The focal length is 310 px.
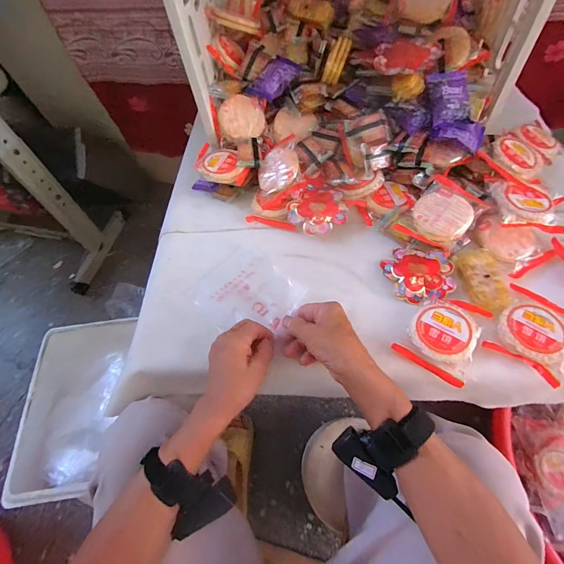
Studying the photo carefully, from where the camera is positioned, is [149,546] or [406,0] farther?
[406,0]

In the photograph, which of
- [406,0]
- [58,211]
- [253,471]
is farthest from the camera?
[58,211]

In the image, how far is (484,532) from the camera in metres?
0.250

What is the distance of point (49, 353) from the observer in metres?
0.688

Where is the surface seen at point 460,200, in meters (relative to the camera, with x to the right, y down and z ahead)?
(0.254, -0.116, 0.448)

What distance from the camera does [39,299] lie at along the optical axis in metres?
1.007

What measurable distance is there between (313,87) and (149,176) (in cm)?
79.0

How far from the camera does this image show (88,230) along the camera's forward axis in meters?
1.005

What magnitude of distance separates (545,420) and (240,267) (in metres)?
0.694

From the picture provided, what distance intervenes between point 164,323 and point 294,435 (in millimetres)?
531

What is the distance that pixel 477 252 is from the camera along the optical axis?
0.437 metres

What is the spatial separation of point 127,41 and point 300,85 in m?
0.552

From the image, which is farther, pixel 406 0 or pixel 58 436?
pixel 58 436

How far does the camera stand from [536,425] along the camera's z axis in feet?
2.070

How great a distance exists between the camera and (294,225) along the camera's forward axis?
509 millimetres

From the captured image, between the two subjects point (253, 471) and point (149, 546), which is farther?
point (253, 471)

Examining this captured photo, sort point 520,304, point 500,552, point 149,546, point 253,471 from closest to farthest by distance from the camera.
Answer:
point 500,552 → point 149,546 → point 520,304 → point 253,471

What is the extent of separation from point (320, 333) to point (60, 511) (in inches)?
32.91

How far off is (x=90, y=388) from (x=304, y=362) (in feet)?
1.851

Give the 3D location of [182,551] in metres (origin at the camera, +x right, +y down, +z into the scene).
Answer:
(-0.116, 0.314, 0.367)

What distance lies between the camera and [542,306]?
1.314 ft

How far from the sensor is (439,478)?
0.272 meters

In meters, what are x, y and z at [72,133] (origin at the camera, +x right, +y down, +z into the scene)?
(-0.587, -0.417, 0.882)
